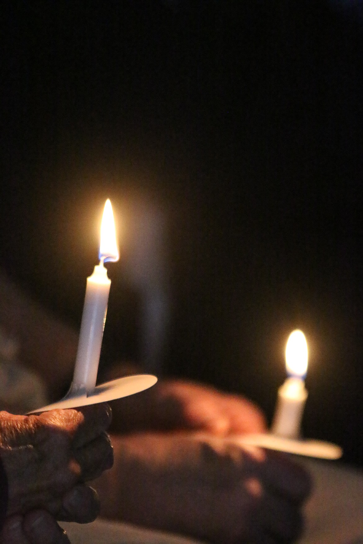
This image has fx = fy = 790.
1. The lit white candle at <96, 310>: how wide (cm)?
1.2 centimetres
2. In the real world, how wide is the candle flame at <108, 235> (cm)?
0.9 centimetres
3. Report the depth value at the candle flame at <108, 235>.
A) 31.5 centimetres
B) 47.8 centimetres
B
